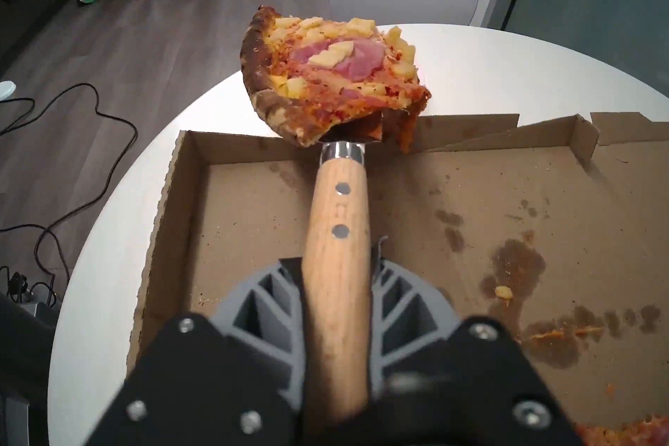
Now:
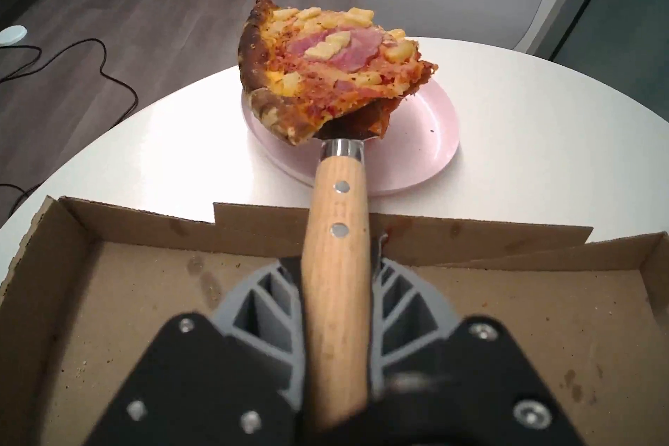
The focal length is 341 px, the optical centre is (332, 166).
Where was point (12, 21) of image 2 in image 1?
out of view
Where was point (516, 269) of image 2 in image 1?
[475, 149]
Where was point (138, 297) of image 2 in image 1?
[243, 189]
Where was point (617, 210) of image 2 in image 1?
[546, 114]
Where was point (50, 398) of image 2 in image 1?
[197, 253]
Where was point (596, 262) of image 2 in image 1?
[530, 140]
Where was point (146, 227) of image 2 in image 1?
[241, 147]
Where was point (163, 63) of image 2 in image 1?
[154, 95]
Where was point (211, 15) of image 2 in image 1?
[189, 46]
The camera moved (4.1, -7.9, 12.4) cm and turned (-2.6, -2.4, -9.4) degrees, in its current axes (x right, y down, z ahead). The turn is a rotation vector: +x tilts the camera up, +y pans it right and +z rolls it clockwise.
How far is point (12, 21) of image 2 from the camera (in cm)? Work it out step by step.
In image 1: out of view, so can't triangulate
Depth ≈ 155.6 cm
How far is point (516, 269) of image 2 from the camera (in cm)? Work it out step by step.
In image 1: (475, 149)
Lens distortion: too large to triangulate
Depth ≈ 22.4 cm
